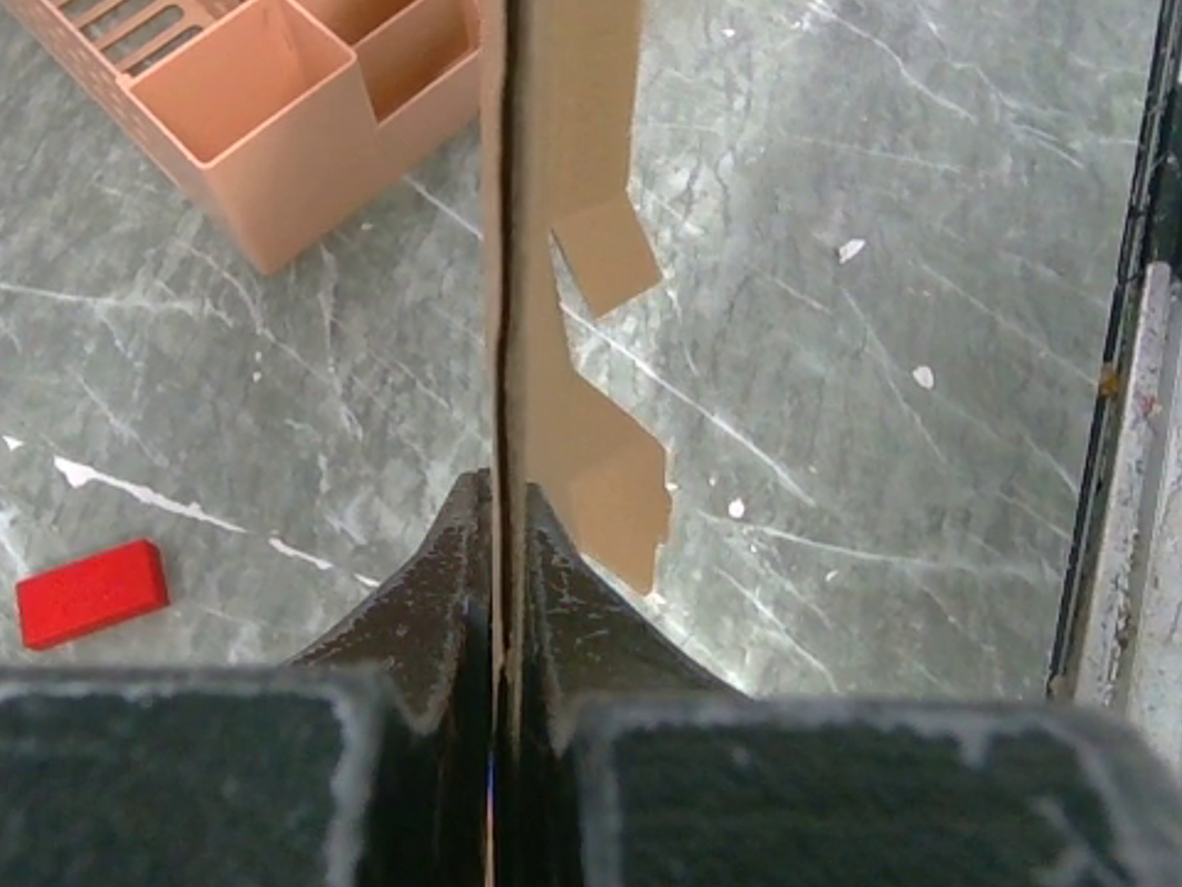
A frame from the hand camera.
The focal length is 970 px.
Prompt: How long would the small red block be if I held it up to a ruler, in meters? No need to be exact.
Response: 0.06m

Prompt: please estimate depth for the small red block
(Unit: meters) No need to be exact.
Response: 0.40m

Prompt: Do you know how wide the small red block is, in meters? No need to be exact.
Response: 0.03m

